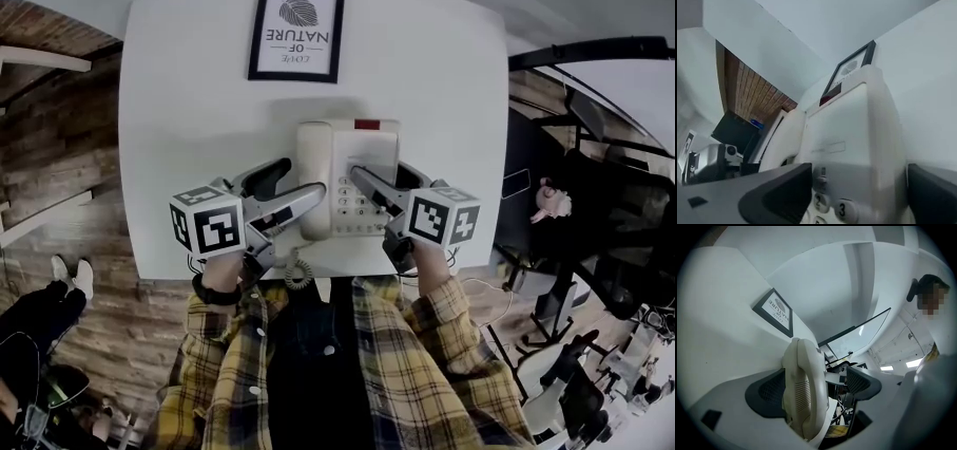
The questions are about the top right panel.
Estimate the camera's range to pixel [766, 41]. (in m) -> Roughly 0.511 m
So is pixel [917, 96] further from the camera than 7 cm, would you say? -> Yes
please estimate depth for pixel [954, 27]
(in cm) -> Roughly 11.1 cm
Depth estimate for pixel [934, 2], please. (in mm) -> Roughly 180 mm
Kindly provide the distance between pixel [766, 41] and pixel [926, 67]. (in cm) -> Roughly 56.6 cm
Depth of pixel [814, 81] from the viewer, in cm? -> Roughly 59.2 cm
